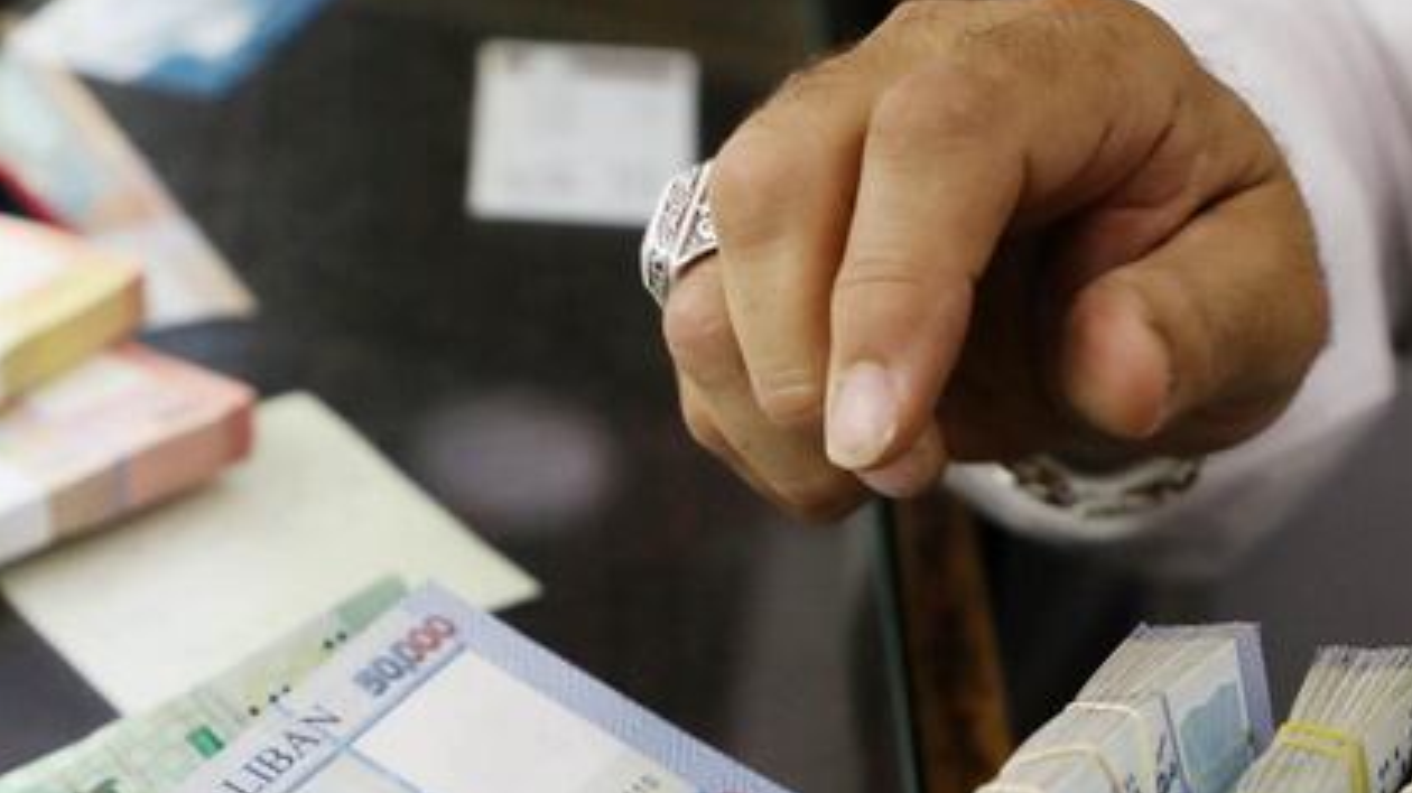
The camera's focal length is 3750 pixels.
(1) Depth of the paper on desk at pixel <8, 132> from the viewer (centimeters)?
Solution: 92.6 cm
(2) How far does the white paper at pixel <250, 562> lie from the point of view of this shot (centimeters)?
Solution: 79.5 cm
